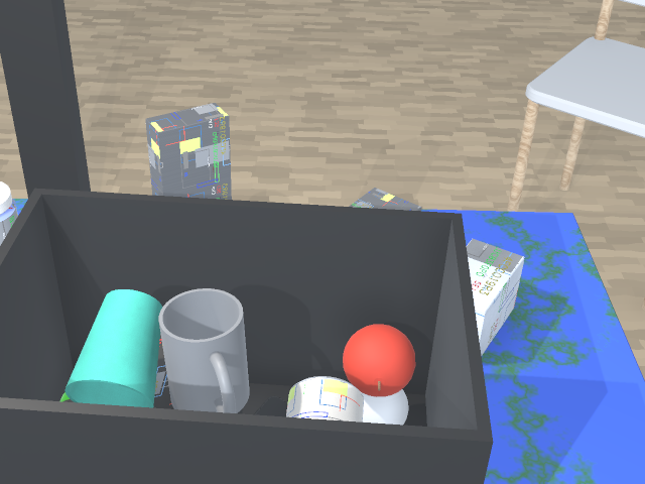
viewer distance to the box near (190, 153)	101.5 centimetres
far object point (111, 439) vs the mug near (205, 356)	the mug near (205, 356)
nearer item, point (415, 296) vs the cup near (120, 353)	the cup near (120, 353)
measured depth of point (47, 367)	81.1 centimetres
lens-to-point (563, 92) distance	200.8 centimetres
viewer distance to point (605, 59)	216.3 centimetres
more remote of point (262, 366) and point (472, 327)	point (262, 366)
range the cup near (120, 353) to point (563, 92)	156.4 centimetres
